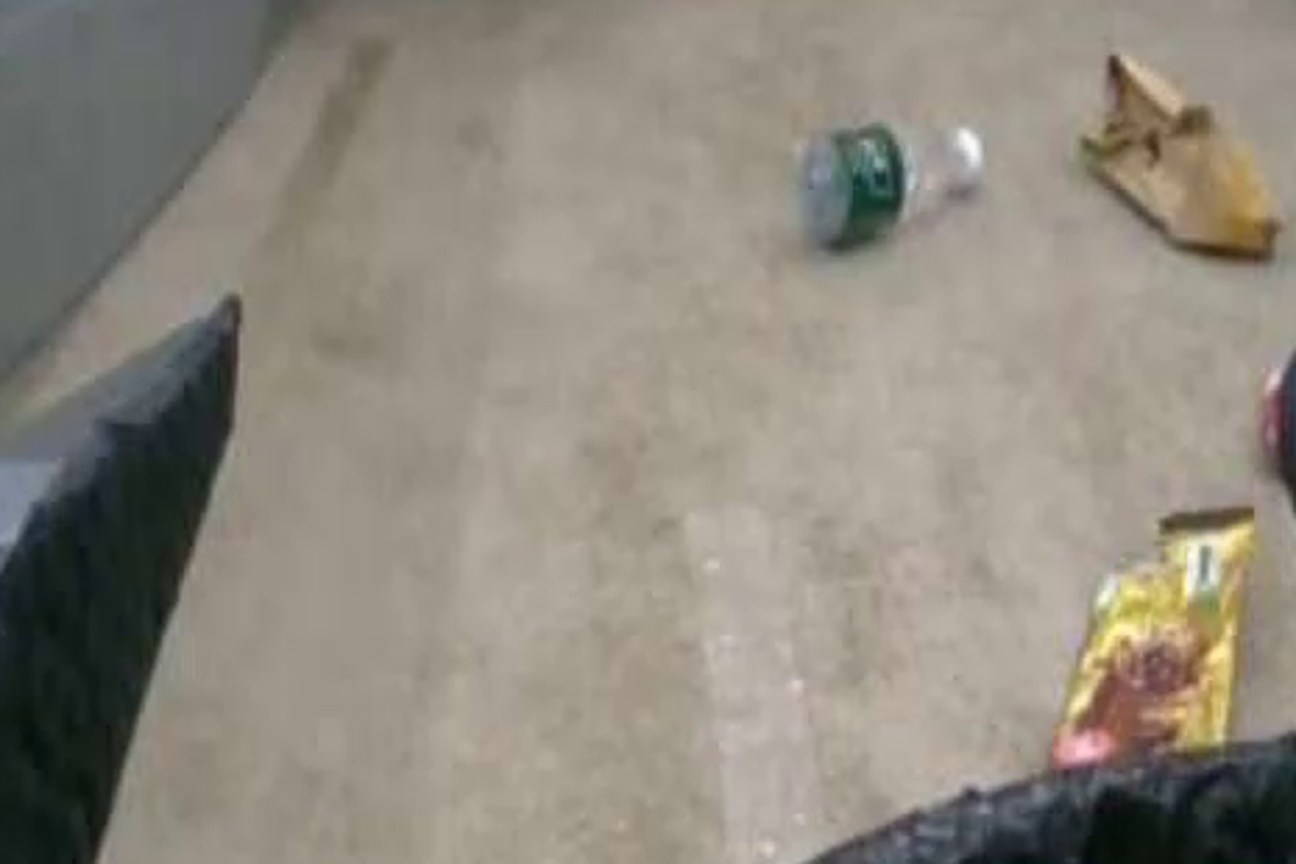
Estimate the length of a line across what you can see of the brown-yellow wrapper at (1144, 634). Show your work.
Actual size ≈ 7.4 cm
Opposite edges: (1085, 628), (1240, 646)
Apparent size = √((1240 - 1085)² + (646 - 628)²) = 156 px
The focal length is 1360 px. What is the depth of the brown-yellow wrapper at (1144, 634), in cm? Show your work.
Depth = focal length × actual size / apparent size = 1360 × 7.4 / 156 = 64.5 cm
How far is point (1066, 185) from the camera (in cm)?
109.3
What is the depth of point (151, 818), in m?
0.654
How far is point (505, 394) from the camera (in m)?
0.911
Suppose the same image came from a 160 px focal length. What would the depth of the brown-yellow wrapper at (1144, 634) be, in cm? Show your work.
Depth = focal length × actual size / apparent size = 160 × 7.4 / 156 = 7.6 cm
